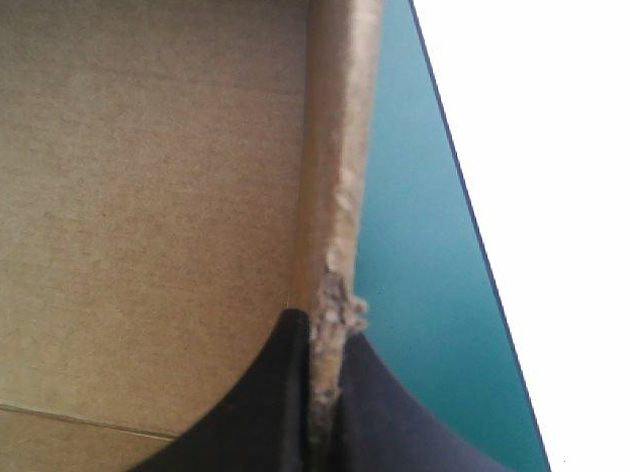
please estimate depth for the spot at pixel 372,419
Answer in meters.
0.076 meters.
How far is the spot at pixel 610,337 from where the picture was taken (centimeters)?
26.5 centimeters.
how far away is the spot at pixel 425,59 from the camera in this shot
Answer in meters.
0.251 meters.
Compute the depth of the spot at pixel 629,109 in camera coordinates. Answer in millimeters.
257 millimeters.
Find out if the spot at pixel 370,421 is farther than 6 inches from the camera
No.
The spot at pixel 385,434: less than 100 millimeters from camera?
Yes.
